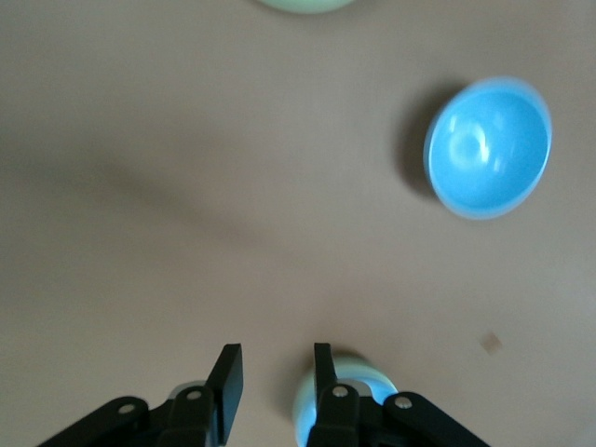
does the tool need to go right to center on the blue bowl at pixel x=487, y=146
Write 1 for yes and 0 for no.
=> 1
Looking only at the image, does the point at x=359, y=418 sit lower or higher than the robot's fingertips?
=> lower
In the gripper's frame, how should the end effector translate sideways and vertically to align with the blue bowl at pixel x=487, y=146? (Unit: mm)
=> 221 to the right, 132 up
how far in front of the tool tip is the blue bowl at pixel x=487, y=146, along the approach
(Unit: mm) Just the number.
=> 255
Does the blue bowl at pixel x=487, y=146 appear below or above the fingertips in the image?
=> above
